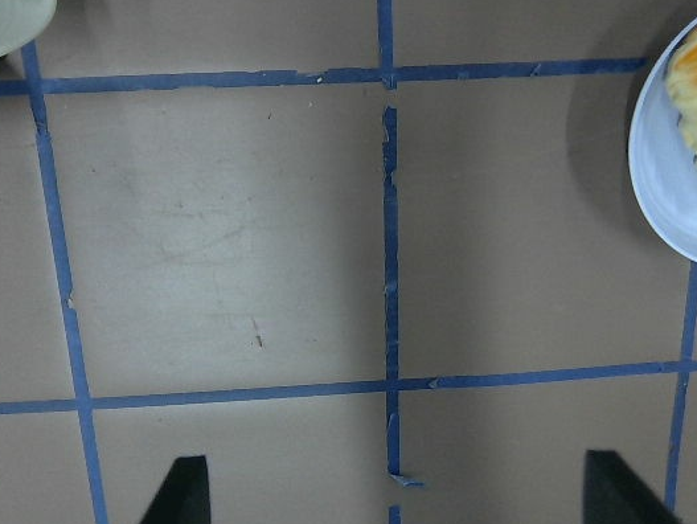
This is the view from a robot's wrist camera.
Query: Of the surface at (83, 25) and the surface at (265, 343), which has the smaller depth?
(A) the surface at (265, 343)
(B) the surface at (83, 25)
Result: B
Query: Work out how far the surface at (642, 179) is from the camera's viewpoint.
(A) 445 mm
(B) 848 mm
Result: A
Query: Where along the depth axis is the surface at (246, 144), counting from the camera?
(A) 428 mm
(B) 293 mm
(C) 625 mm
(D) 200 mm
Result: A
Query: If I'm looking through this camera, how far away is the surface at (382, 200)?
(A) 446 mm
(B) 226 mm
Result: A
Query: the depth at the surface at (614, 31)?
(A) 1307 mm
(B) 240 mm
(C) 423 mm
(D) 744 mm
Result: C
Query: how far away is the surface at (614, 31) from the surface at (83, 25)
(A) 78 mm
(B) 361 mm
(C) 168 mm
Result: B
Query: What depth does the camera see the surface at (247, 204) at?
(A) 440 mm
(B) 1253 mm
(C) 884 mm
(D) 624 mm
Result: A
